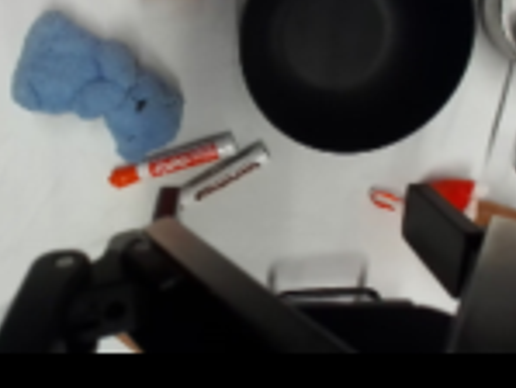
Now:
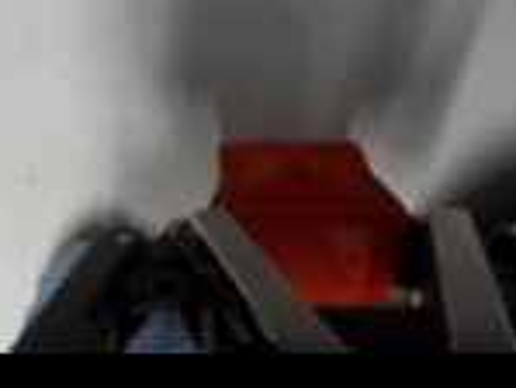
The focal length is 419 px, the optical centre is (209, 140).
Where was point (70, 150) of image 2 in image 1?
out of view
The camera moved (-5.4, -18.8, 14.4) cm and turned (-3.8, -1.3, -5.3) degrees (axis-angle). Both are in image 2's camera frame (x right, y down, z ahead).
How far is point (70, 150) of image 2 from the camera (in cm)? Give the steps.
Same point in image 1: out of view, so can't triangulate
Depth by eye: about 19.7 cm
